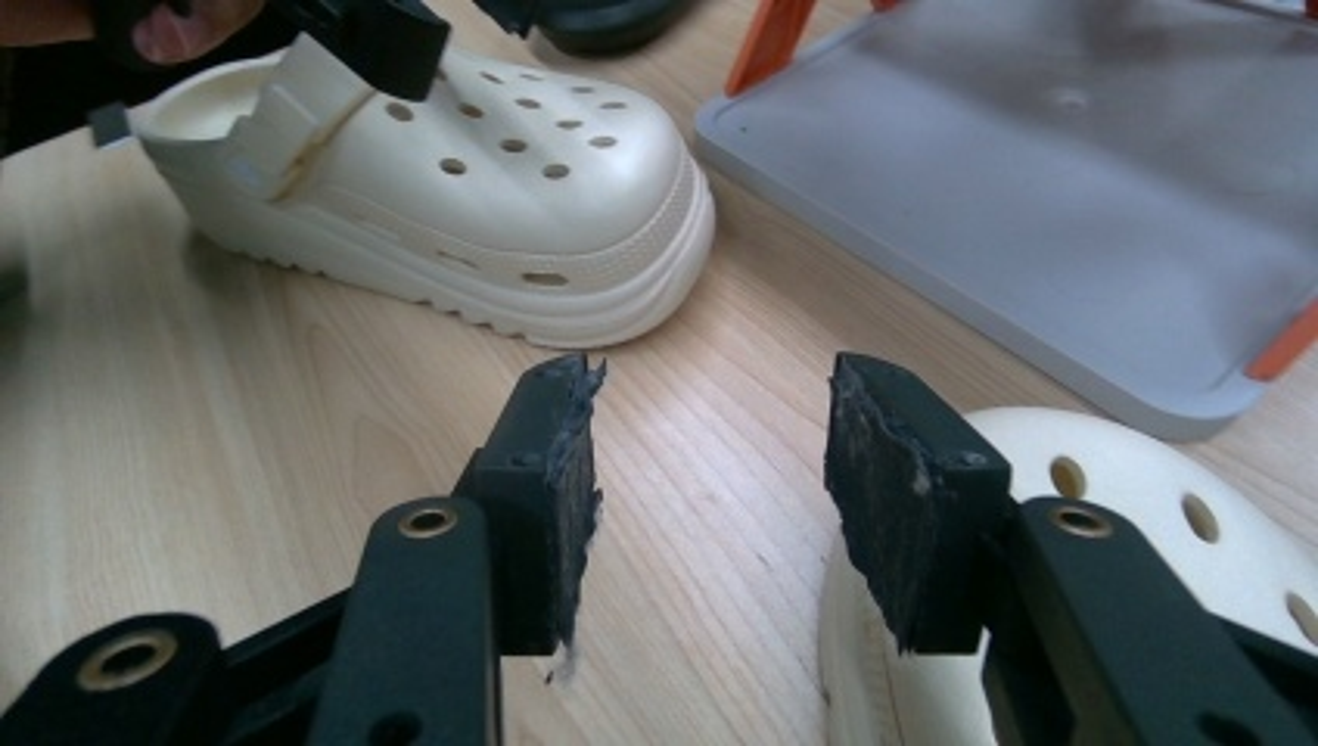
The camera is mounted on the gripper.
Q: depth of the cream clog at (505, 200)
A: approximately 22 centimeters
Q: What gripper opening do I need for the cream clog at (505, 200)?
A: approximately 10 centimeters
